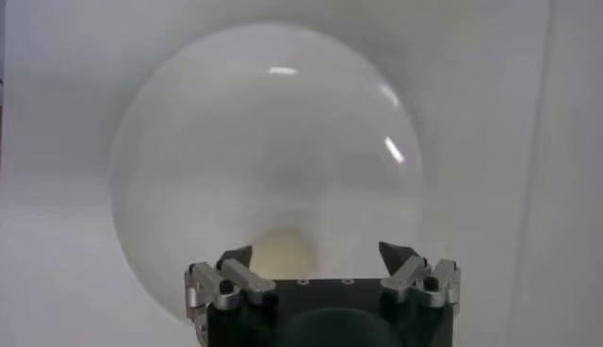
What's the distance from my viewpoint to point (x=485, y=152)? No need to be exact.
Answer:
~40 cm
Locate the bun with one point. Write NOT_FOUND for anything that's not in the picture.
Answer:
(x=285, y=253)
How far is point (x=343, y=234) located from point (x=86, y=279)? No need to be exact.
Answer:
~26 cm
